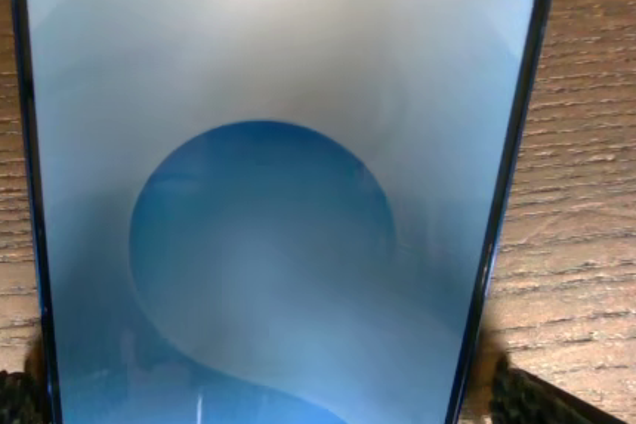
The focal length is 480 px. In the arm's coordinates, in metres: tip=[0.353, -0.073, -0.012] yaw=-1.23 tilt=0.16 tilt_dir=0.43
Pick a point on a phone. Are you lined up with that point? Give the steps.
Phone: pixel (274, 101)
Going straight down, the gripper lands at: (264, 397)
Gap right in the image ≈ 0.001 m
Gap up in the image ≈ 0.057 m
Image right, in the arm's axes = (cos(yaw), sin(yaw)) = (cos(-1.23), sin(-1.23)) = (0.334, -0.942)
Image up, in the arm's axes = (-sin(yaw), cos(yaw)) = (0.942, 0.334)
Move = gap right × image right + gap up × image up = 0.001 × (0.334, -0.942) + 0.057 × (0.942, 0.334) = (0.054, 0.018) m
Target = tip + move = (0.353, -0.073) + (0.054, 0.018) = (0.407, -0.055) m
Distance to move = √(0.054² + 0.018²) = 0.057 m
Lined up (within 0.02 m)? 0.057 ≥ 0.02, so no
